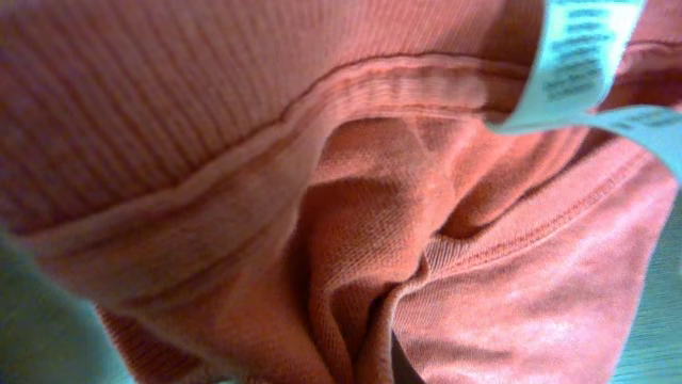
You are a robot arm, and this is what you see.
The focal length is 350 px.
Q1. How far away from the viewer does the point at 319,321 sit?
A1. 8.2 cm

